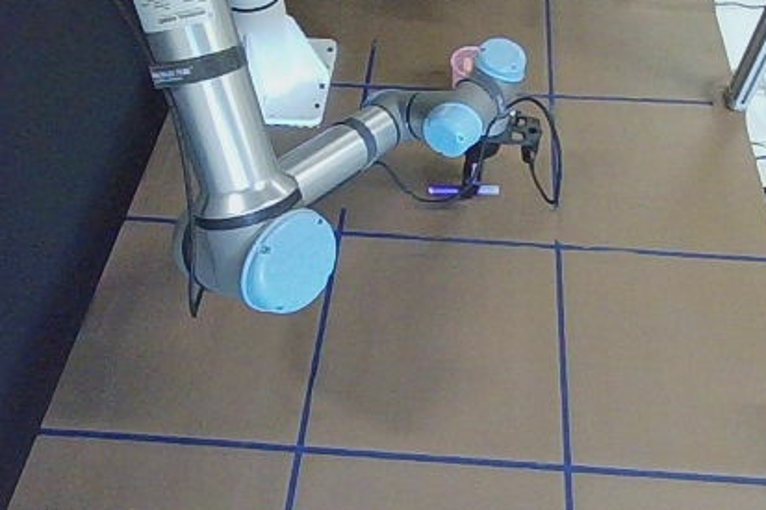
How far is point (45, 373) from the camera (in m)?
1.201
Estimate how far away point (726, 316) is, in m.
1.154
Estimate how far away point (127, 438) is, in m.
1.033
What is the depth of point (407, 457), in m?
1.015
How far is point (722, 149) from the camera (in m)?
1.382
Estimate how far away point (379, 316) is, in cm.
115.3
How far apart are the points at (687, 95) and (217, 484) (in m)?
1.190
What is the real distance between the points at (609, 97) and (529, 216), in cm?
38.3
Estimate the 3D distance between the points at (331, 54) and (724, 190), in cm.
87.1
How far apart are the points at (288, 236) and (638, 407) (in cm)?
63.9
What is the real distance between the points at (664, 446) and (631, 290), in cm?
27.7
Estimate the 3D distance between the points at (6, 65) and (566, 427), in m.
0.996
